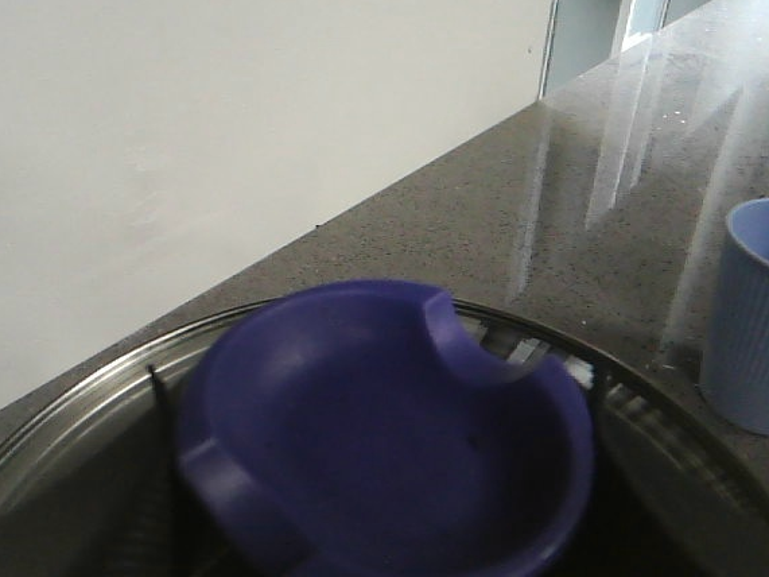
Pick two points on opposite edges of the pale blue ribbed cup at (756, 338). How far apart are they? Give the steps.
Physical size ≈ 12.4 cm
Edges: (756, 200), (756, 432)
Size in pixels = 432 - 200 = 232 px
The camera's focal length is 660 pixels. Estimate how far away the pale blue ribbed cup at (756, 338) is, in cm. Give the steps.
Depth = focal length × physical size / size in pixels = 660 × 12.4 / 232 = 35.3 cm
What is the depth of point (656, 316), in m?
0.443
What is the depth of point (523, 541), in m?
0.090
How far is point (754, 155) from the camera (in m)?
0.644
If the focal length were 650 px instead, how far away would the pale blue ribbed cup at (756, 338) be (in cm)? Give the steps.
Depth = focal length × physical size / size in pixels = 650 × 12.4 / 232 = 34.7 cm
